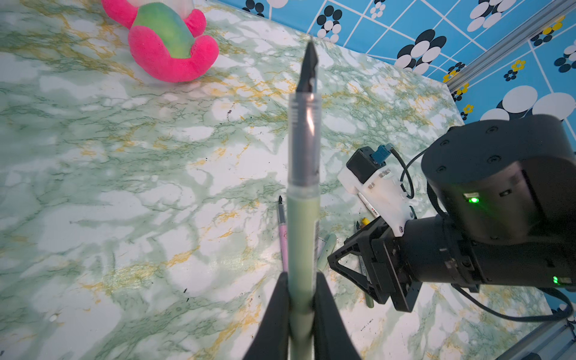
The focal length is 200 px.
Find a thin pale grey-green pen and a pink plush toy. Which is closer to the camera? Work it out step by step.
Thin pale grey-green pen: at (304, 103), depth ≈ 5.4 cm
Pink plush toy: at (175, 56), depth ≈ 27.7 cm
Depths: 5.4 < 27.7
Answer: thin pale grey-green pen
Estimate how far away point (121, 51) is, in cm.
30.0
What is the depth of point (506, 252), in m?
0.146
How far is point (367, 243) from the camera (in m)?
0.202
